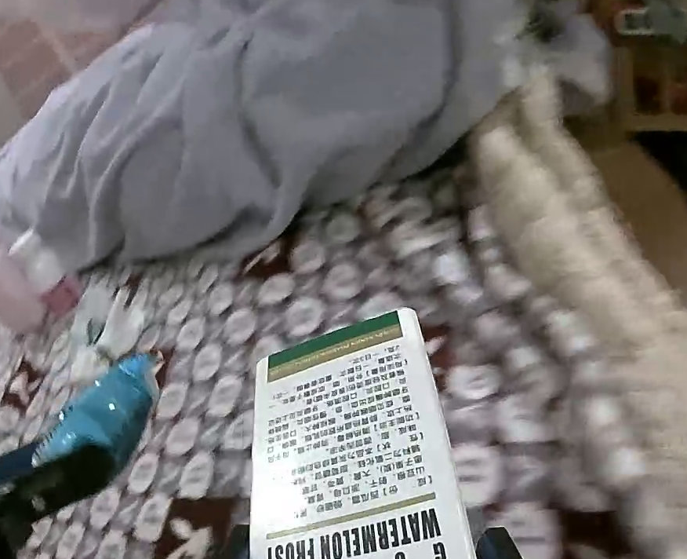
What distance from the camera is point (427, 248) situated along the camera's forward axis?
27.1cm

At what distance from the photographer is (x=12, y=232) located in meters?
0.59

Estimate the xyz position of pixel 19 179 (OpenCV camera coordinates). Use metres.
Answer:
(-0.420, -0.164, 0.532)

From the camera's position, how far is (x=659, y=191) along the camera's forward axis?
26.9cm

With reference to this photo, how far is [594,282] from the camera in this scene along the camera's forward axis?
177 millimetres

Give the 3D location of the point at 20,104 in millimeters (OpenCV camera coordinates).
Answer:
(-1146, -732, 1414)

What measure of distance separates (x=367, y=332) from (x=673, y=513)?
0.345ft

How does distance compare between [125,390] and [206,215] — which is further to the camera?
[206,215]

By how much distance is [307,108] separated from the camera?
293 millimetres

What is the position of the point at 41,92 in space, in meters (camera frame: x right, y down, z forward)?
(-1.020, -0.732, 1.367)

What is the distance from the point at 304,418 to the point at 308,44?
0.805 ft

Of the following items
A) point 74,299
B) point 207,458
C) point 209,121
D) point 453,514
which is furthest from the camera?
point 74,299

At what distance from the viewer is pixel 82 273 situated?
54.8cm

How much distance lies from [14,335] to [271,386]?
550 millimetres

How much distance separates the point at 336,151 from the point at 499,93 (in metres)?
0.10

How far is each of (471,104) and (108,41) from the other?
4.897ft

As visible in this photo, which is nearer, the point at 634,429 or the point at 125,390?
the point at 634,429

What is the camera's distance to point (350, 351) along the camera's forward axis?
0.13 meters

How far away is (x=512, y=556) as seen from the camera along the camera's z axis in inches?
3.30

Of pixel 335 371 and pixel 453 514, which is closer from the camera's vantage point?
pixel 453 514

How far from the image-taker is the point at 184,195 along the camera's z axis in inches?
14.04

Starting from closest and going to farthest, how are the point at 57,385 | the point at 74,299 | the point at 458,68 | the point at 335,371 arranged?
1. the point at 335,371
2. the point at 458,68
3. the point at 57,385
4. the point at 74,299
